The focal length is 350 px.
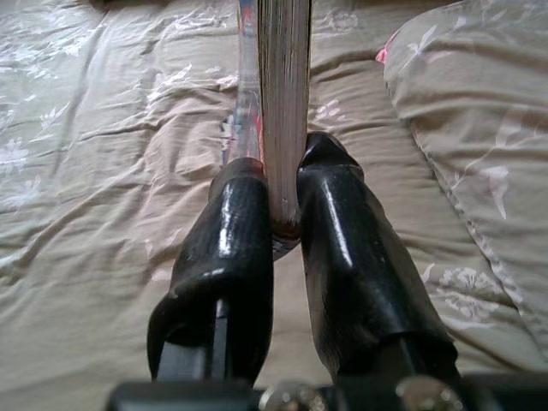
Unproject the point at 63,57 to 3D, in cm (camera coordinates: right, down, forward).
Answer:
(-45.9, -32.1, 75.8)

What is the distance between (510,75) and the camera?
15.57 inches

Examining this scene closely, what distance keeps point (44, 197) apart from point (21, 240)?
75 millimetres

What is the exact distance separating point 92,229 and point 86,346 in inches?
6.35

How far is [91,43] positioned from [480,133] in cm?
81.6

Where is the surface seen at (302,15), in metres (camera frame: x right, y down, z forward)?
(0.007, -0.038, 0.070)

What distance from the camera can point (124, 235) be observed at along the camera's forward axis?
46.3 centimetres

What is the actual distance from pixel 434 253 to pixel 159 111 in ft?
1.641

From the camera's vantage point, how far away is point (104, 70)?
712 millimetres

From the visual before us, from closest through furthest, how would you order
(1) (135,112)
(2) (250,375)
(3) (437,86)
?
(2) (250,375)
(3) (437,86)
(1) (135,112)

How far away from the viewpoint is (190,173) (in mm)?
516

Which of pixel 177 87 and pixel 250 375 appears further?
pixel 177 87

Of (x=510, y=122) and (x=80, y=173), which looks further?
(x=80, y=173)

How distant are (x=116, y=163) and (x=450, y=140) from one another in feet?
1.595

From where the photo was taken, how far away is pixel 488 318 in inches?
13.34

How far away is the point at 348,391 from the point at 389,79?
560 millimetres

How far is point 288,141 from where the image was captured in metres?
0.078

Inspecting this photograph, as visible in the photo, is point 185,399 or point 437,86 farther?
point 437,86

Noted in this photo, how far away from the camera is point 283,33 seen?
7.0 cm

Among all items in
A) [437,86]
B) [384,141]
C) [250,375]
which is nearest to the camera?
[250,375]

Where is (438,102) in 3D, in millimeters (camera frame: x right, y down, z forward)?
(215, -127, 432)

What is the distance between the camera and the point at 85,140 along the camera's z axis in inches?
23.26

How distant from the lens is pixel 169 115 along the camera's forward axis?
606mm
